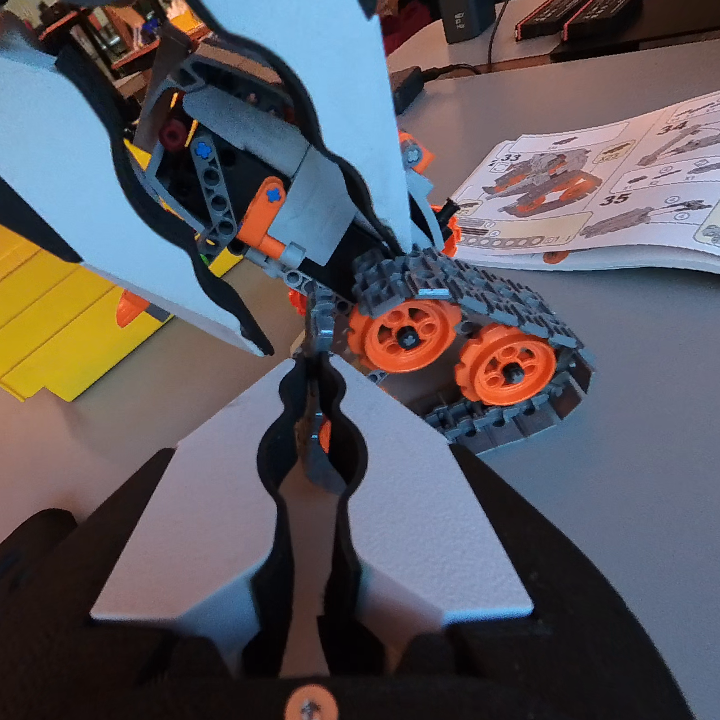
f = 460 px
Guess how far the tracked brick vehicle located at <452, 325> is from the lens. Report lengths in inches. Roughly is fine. 6
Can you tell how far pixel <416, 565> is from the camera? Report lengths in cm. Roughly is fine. 7
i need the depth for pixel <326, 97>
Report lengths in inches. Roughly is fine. 4
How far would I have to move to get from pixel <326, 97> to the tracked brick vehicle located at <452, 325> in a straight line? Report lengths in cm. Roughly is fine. 7
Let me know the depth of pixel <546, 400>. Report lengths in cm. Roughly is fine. 18
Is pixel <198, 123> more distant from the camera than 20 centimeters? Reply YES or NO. NO
